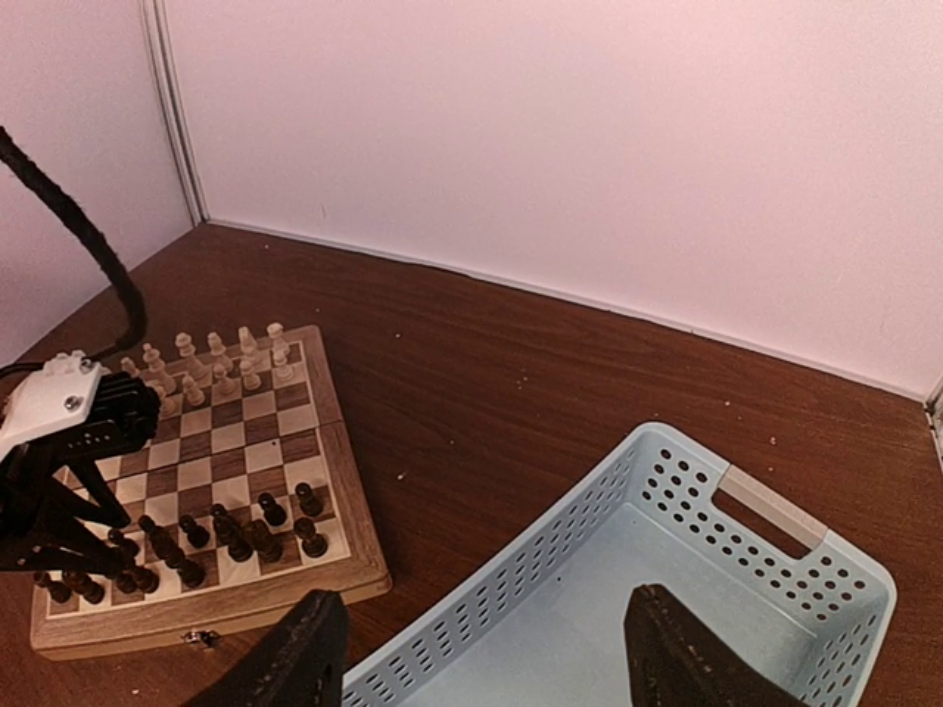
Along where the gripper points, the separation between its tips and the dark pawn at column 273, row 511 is 0.181 m.
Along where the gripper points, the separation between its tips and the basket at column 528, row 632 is 0.125 m.
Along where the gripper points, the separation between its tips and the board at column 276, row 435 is 0.258 m.
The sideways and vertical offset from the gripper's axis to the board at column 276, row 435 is 0.167 m to the left and 0.130 m down.
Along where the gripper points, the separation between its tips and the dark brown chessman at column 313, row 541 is 0.162 m.
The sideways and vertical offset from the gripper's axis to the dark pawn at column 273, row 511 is 0.145 m to the left and 0.143 m down.
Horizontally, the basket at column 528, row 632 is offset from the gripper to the right.
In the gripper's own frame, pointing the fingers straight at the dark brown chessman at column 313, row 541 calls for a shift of 0.111 m to the left and 0.149 m down.
